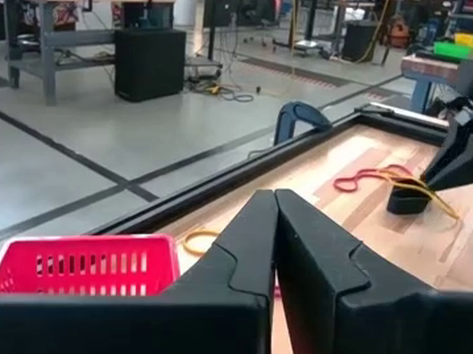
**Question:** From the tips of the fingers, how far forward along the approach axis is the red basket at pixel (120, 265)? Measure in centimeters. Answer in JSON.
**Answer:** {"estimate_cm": 15.0}

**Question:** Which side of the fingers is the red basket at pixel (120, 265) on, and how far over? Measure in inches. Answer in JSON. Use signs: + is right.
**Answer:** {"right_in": -3.6}

